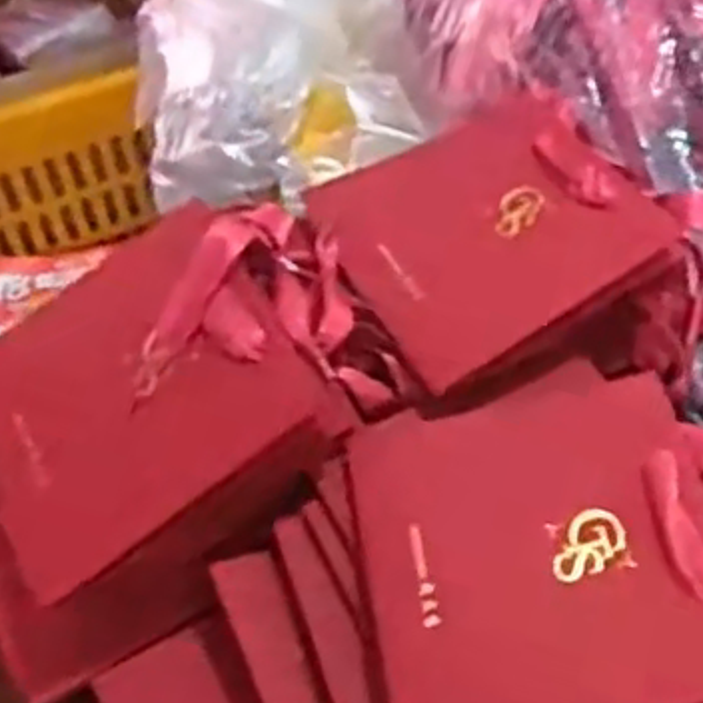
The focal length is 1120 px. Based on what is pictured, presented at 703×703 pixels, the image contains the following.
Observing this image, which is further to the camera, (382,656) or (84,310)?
(84,310)

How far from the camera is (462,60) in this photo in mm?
724

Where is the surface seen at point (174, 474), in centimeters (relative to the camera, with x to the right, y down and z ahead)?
(-7.1, 4.9, 48.2)

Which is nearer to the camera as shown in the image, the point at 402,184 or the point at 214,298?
the point at 214,298

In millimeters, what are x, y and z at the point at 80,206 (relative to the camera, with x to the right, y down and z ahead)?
(-249, -137, 1073)

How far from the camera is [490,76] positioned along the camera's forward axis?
697 millimetres

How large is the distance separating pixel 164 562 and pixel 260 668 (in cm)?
5.9

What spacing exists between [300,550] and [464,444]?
8.2 centimetres

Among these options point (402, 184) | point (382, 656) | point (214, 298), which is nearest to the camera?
point (382, 656)

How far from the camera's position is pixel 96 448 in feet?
1.66

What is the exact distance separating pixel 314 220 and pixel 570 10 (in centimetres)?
23.1

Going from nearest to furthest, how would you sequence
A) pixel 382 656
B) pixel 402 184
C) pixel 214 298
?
pixel 382 656 → pixel 214 298 → pixel 402 184

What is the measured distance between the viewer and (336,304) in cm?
51.3

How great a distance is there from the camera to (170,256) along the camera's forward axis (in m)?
0.51

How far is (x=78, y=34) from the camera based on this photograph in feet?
4.31

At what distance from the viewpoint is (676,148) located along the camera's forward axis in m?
0.61

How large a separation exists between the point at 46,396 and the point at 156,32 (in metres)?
0.49

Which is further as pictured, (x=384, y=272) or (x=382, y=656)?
(x=384, y=272)

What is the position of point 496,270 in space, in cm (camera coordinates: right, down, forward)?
(6.9, -3.9, 52.8)

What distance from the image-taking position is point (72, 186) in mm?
1058

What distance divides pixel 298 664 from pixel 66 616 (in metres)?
0.10

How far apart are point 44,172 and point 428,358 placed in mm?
636

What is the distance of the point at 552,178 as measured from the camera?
54.9 cm
